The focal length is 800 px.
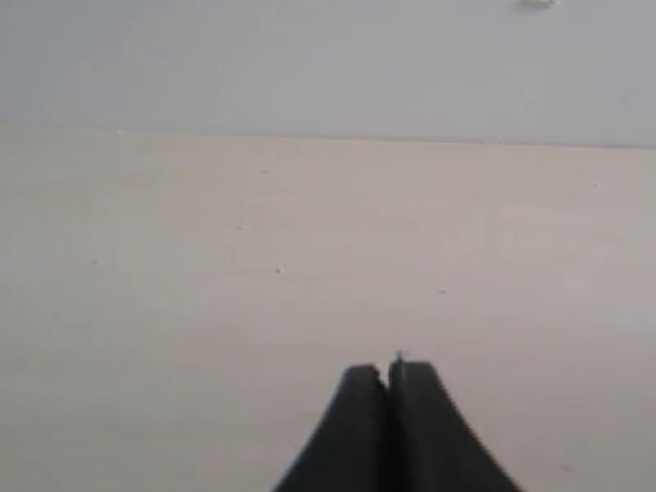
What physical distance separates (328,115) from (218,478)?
37.6 centimetres

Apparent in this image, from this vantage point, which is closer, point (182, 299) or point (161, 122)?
point (182, 299)

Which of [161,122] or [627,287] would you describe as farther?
[161,122]

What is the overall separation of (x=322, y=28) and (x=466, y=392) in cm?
33.6

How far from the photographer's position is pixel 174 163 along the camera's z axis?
2.154 feet

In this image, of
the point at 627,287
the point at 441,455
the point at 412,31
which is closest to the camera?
the point at 441,455

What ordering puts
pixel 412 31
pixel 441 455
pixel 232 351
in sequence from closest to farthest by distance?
pixel 441 455 → pixel 232 351 → pixel 412 31

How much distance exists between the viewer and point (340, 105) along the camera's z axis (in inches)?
26.72

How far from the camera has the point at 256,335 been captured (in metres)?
0.471

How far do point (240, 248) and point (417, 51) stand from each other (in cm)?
22.7

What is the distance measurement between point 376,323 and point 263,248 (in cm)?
11.0

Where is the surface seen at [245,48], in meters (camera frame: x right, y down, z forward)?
(-0.067, -0.160, 0.654)

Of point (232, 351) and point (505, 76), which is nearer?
point (232, 351)

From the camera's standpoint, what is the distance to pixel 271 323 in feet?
1.575

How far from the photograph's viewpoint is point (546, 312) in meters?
0.489

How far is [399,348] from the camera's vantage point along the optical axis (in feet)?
1.512

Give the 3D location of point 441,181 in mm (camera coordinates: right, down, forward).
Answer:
(90, -51, 634)

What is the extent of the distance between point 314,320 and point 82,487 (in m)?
0.158

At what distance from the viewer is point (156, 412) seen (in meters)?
0.420

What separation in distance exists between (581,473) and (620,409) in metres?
0.053

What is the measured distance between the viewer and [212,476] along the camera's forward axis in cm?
38.5

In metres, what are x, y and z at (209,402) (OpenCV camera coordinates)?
(-0.061, 0.080, 0.425)

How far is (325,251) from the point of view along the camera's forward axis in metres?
0.546
